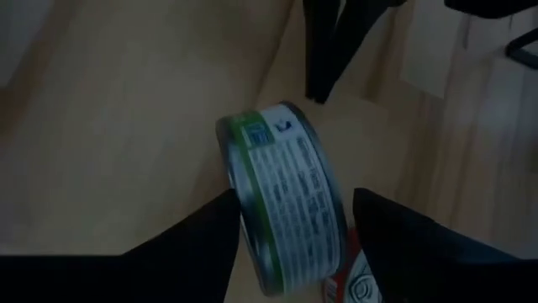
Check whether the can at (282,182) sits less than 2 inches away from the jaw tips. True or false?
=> true
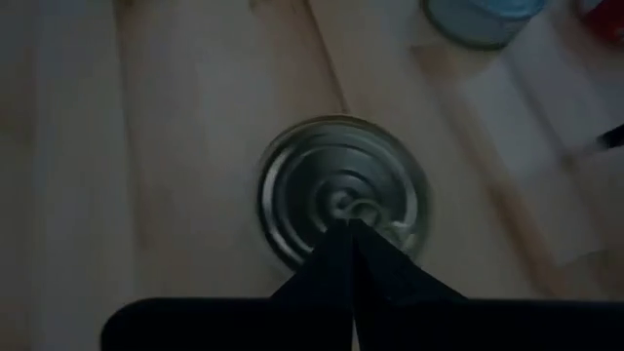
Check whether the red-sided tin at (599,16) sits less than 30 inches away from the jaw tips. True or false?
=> true
